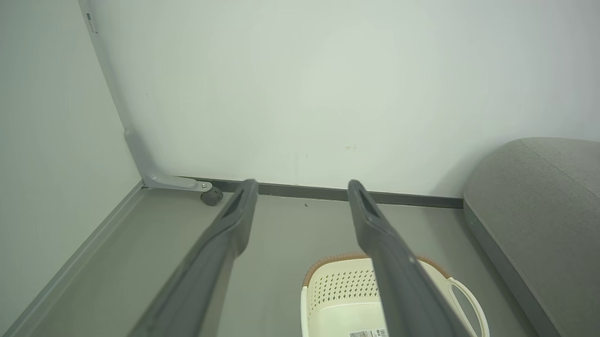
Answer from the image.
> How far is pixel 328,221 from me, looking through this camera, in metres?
0.709 metres.
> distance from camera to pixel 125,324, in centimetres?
44.5 centimetres.
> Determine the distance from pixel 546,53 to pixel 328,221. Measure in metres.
0.669 metres.
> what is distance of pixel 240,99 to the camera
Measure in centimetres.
57.7 centimetres.
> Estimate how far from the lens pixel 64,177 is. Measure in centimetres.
44.3 centimetres.
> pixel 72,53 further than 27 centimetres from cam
Yes.
